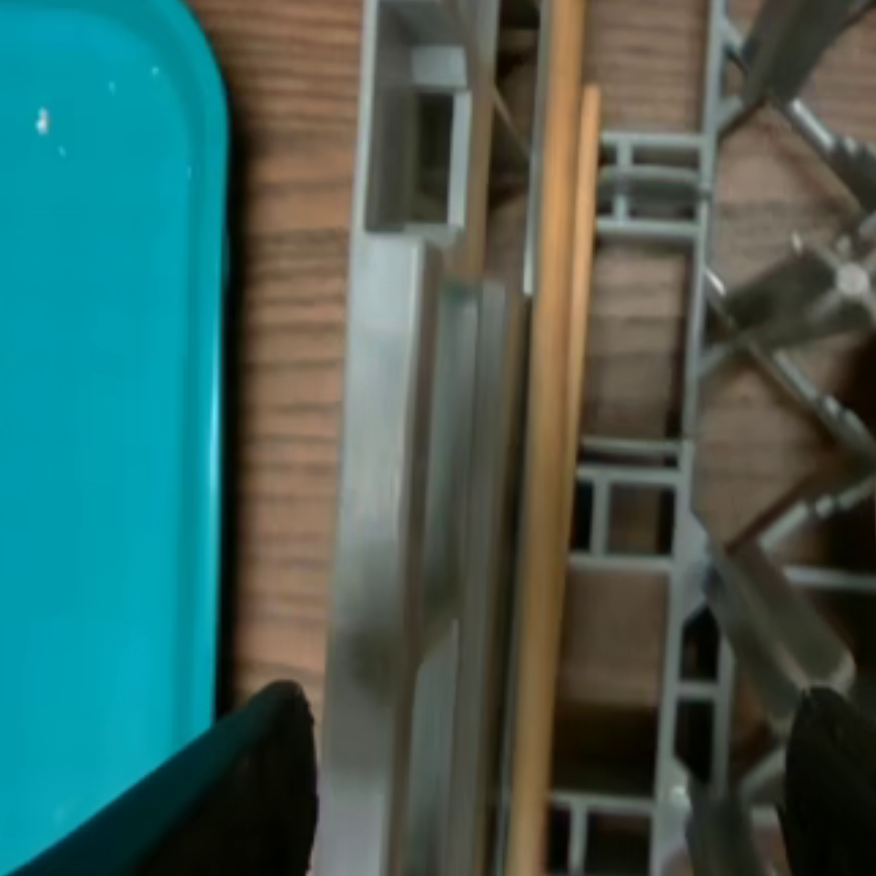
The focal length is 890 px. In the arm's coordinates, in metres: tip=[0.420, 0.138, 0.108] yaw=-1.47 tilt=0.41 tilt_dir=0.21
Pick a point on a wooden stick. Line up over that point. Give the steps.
Wooden stick: pixel (558, 42)
Going straight down, the gripper lands at: (567, 575)
Error right in the picture ≈ -0.002 m
Error up in the picture ≈ 0.106 m
Picture right, in the arm's axes = (cos(yaw), sin(yaw)) = (cos(-1.47), sin(-1.47)) = (0.101, -0.995)
Picture up, in the arm's axes = (-sin(yaw), cos(yaw)) = (0.995, 0.101)
Move = error right · picture right + error up · picture up = -0.002 · (0.101, -0.995) + 0.106 · (0.995, 0.101) = (0.105, 0.013) m
Target = tip + move = (0.420, 0.138) + (0.105, 0.013) = (0.525, 0.151) m
Length of the move = √(0.105² + 0.013²) = 0.106 m
Lined up to begin with (within 0.02 m)? 0.106 ≥ 0.02, so no
